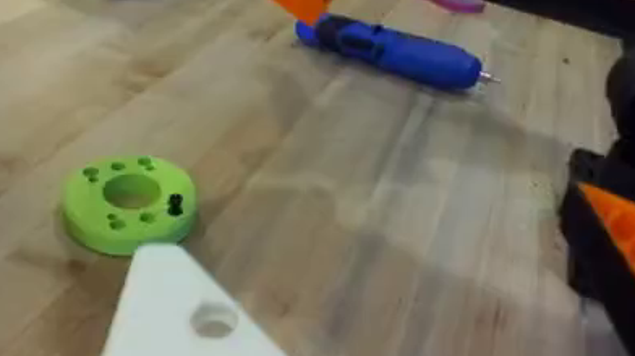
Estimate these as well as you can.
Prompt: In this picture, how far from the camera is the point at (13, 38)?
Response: Approx. 56.0 centimetres.

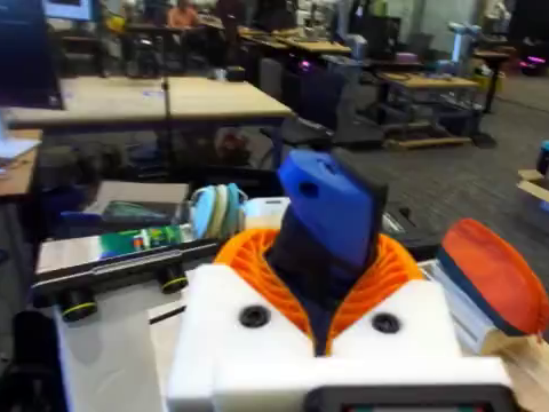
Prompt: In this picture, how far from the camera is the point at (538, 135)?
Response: Approx. 471.7 centimetres.

